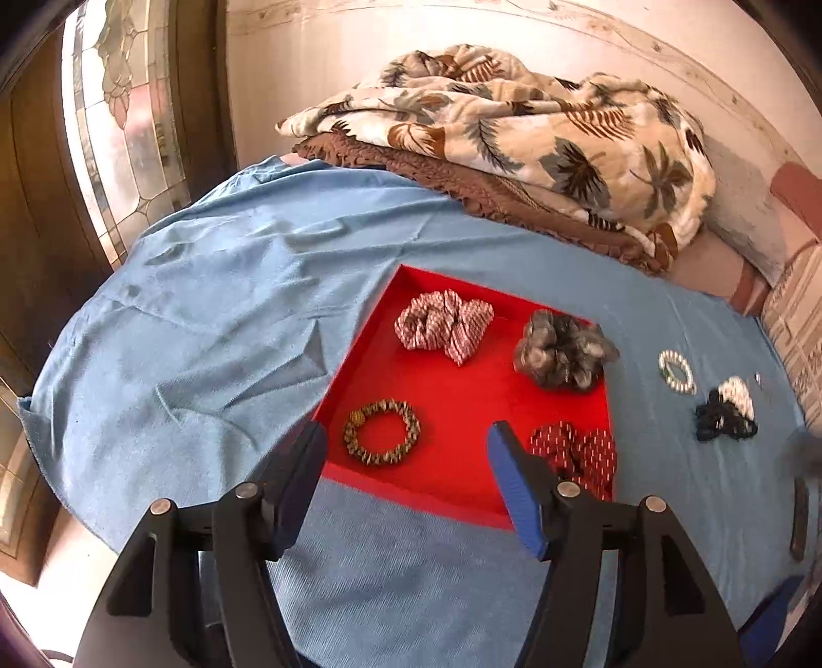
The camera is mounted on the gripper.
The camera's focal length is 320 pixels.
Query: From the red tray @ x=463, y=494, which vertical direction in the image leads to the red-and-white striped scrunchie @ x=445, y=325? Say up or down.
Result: up
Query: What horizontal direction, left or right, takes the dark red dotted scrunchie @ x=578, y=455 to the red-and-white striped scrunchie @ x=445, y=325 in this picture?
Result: left
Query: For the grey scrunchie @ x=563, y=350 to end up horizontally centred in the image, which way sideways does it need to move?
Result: left
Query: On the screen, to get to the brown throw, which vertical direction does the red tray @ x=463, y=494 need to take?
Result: up
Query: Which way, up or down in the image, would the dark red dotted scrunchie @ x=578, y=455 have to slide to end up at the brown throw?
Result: up
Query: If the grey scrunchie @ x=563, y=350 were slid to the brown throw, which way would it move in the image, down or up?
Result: up
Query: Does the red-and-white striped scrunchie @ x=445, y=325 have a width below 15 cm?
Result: Yes.
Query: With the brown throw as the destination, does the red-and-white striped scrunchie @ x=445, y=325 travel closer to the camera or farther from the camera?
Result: farther
